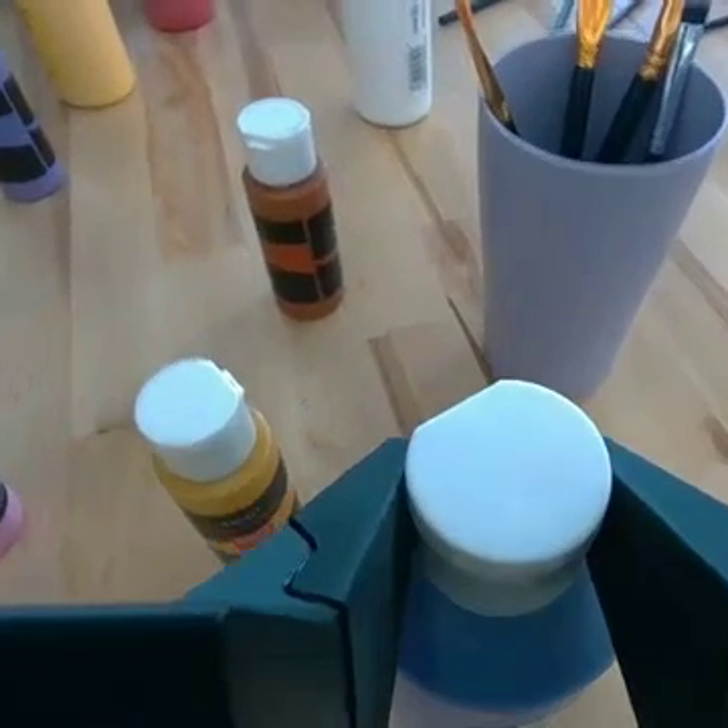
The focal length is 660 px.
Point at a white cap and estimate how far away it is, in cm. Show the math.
Location: (506, 458)
Opposite edges: (487, 388), (539, 605)
Apparent size = sqrt((539 - 487)**2 + (605 - 388)**2) = 223 px
Physical size ~ 3.1 cm
Depth = focal length * physical size / apparent size = 660 * 3.1 / 223 = 9.2 cm
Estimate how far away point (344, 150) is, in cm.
39.0
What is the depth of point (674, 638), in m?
0.07
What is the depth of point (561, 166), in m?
0.18
